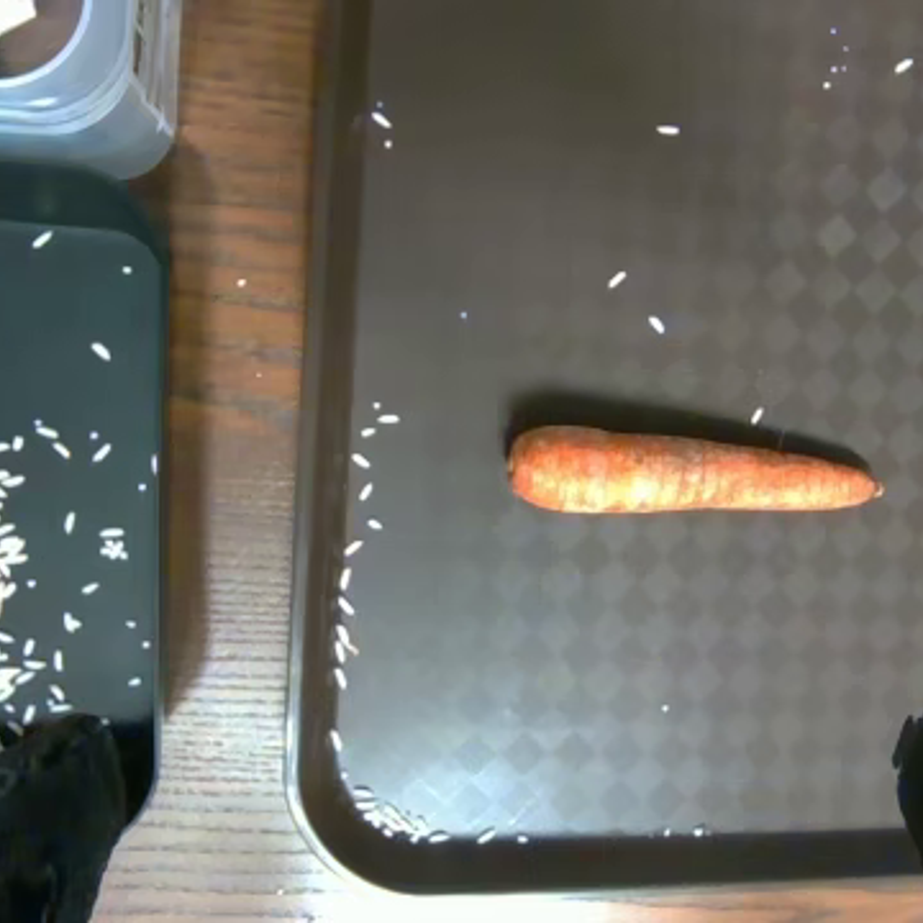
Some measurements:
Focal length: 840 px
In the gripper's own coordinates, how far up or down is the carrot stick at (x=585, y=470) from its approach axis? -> 4.5cm down.
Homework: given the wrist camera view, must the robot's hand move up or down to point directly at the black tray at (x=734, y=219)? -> Up.
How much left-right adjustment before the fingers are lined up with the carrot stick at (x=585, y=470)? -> 2.6cm right.
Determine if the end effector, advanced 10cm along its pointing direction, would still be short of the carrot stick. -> Yes.
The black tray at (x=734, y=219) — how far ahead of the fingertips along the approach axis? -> Roughly 21.9cm.
